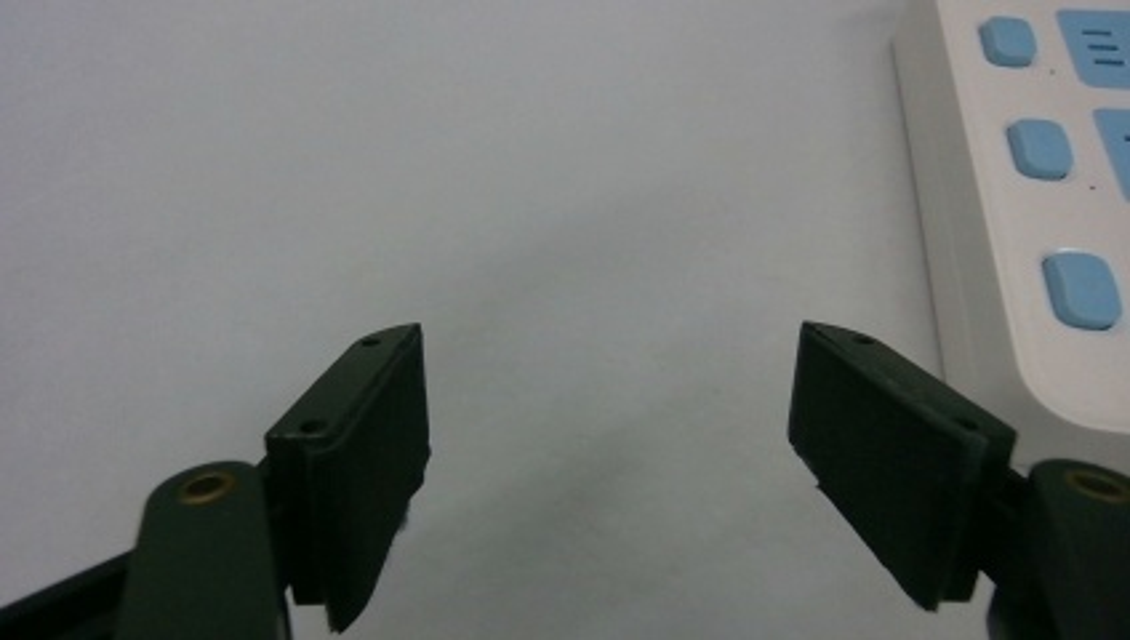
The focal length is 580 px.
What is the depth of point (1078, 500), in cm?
6.1
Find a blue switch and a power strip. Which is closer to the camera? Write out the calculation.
Blue switch: pixel (1078, 273), depth ≈ 13.0 cm
Power strip: pixel (1014, 65), depth ≈ 16.2 cm
Comparison: 13.0 < 16.2
Closer: blue switch
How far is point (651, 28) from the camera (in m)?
0.222
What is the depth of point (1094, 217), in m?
0.137
